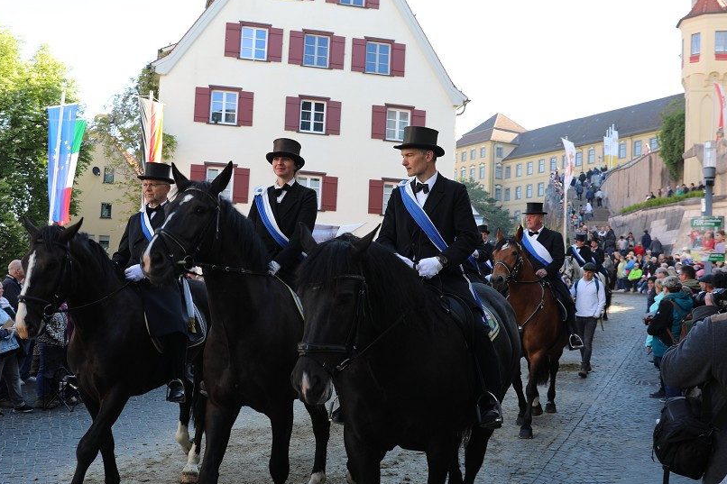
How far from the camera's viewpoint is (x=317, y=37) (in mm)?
29847

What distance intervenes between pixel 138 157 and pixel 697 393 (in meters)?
26.0

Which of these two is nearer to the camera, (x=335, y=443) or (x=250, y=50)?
(x=335, y=443)

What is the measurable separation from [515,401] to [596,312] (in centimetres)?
393

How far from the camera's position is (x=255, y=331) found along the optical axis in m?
4.95

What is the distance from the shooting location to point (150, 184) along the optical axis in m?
7.05

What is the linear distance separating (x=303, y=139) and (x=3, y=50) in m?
14.2

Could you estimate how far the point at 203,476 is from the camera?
450 cm

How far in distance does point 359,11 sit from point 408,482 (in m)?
26.8

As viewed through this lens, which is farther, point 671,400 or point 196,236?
point 196,236

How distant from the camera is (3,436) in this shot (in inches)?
314

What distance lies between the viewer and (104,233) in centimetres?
4656

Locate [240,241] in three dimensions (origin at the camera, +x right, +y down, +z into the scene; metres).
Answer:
(-0.87, -0.01, 5.00)

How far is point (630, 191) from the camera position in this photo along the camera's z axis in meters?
57.9

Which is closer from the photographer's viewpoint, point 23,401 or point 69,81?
point 23,401

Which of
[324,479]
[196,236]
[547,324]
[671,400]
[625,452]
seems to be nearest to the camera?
[671,400]

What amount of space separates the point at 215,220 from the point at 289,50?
84.8ft

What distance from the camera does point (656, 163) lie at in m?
55.9

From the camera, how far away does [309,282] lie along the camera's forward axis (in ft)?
12.0

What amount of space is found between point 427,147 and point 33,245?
9.73 feet

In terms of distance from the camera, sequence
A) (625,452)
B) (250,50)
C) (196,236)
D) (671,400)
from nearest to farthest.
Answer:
(671,400), (196,236), (625,452), (250,50)

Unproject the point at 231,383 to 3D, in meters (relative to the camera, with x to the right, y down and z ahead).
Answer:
(-0.90, 0.96, 4.80)

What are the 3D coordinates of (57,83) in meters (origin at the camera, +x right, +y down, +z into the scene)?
(-13.64, -7.08, 31.25)
